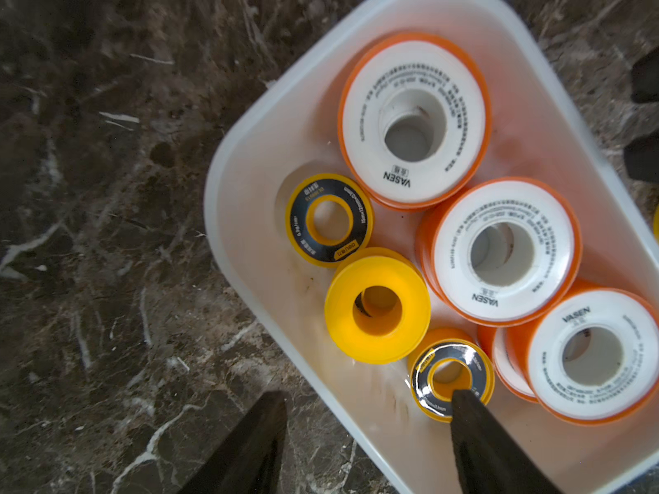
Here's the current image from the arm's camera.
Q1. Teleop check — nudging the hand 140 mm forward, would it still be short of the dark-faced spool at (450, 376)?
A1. no

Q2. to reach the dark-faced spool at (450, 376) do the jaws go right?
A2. yes

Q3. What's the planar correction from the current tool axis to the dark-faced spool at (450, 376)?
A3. right: 58 mm, down: 73 mm

